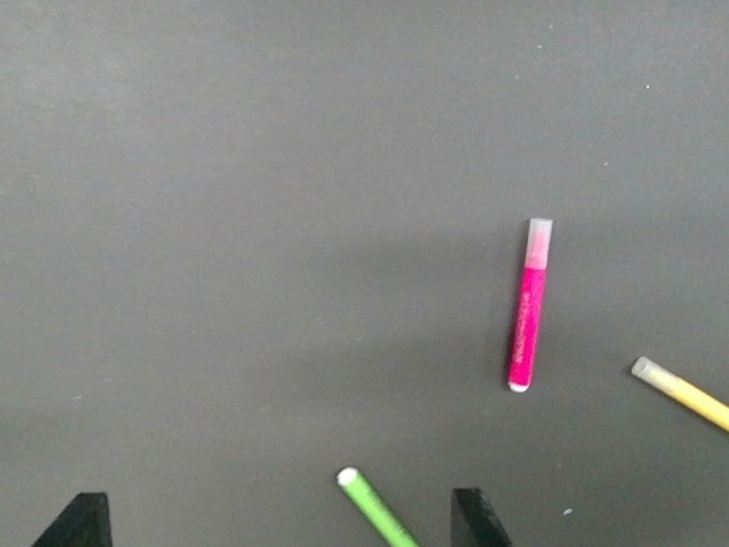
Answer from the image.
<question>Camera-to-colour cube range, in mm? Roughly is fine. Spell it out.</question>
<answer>not in view</answer>
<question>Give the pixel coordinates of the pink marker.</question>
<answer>[528, 305]</answer>
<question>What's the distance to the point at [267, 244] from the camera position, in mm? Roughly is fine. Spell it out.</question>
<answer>four hundred thirty-seven millimetres</answer>
